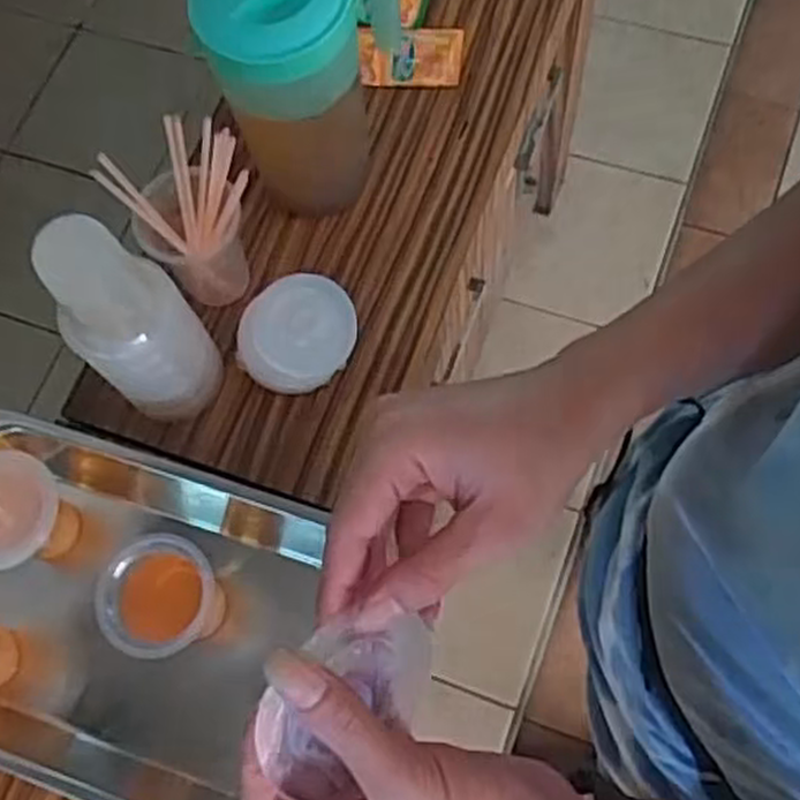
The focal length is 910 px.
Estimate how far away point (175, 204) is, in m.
0.74
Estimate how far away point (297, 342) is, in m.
0.78
